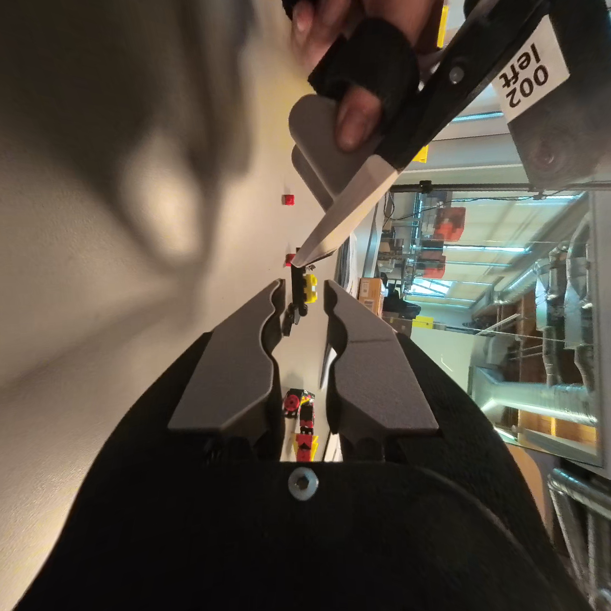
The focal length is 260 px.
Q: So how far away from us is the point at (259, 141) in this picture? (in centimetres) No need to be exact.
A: 18 cm
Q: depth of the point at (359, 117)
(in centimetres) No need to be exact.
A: 11 cm
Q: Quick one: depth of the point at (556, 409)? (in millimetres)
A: 3385 mm
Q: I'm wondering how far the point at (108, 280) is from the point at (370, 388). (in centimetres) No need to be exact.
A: 10 cm
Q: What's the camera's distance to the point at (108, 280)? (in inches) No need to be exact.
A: 4 in
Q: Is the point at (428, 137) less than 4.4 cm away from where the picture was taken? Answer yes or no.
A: No
